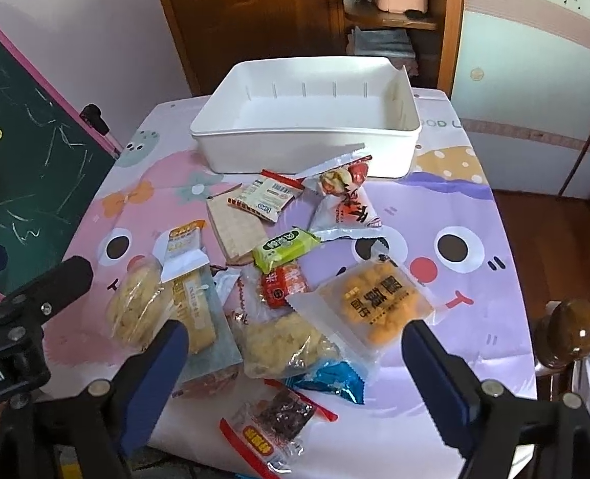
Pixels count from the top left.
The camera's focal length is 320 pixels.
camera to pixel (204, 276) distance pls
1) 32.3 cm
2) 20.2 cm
1
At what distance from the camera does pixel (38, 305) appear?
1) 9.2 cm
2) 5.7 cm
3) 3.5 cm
1
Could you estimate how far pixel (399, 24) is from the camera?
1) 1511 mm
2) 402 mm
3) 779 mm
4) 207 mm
3
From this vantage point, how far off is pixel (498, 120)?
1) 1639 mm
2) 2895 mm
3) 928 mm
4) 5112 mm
3
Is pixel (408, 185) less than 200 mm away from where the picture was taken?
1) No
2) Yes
1
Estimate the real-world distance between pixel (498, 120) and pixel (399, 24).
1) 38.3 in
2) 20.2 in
2
